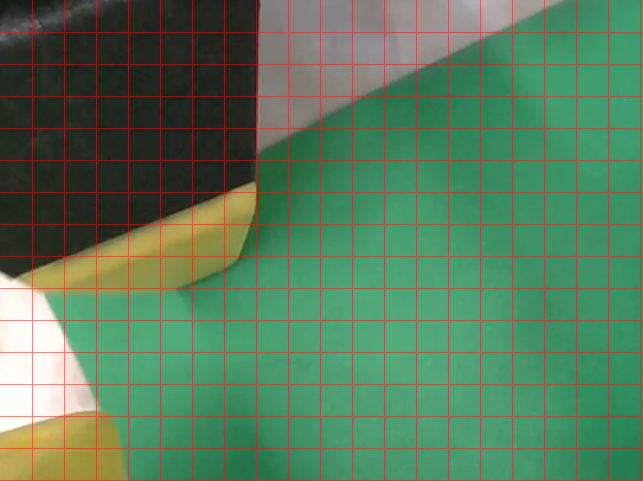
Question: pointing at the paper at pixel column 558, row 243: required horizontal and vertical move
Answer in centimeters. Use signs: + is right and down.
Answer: [4, 0]

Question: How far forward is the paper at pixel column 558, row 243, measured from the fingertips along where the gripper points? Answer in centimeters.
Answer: 5

